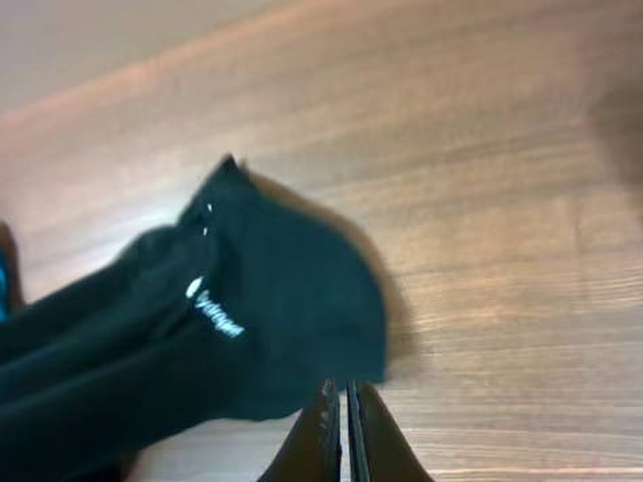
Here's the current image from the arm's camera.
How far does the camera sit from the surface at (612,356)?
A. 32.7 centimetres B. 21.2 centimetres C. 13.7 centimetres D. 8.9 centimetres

A

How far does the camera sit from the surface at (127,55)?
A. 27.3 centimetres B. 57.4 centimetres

B

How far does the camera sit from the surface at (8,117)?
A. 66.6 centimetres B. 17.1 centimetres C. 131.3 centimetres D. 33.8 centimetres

A

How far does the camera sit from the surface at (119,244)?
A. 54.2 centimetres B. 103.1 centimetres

A

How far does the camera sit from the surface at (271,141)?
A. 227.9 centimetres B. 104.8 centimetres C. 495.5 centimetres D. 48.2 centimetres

D

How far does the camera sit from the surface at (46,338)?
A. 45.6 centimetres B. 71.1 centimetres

A

